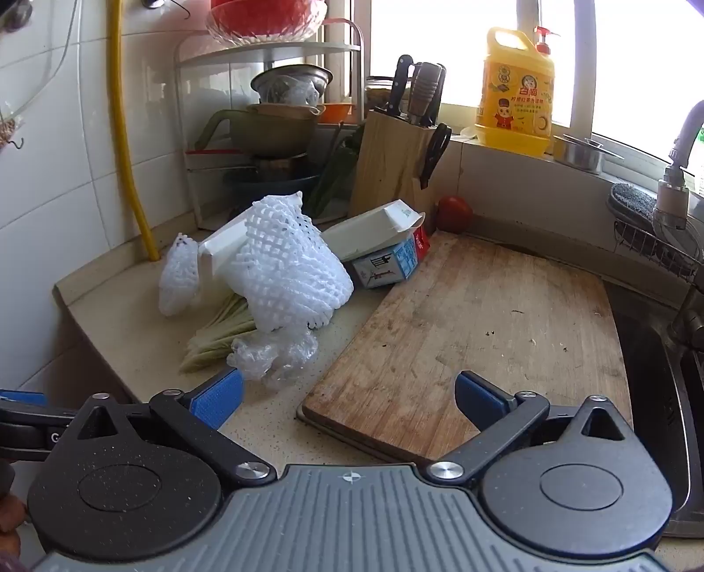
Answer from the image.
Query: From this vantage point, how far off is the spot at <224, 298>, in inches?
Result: ~14.6 inches.
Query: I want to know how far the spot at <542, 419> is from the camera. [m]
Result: ~0.075 meters.
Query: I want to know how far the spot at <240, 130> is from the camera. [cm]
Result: ~51.2 centimeters.
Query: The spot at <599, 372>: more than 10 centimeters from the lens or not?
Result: Yes.
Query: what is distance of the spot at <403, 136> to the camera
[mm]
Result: ~463 millimeters.
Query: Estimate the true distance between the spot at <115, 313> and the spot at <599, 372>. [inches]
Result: ~23.9 inches.
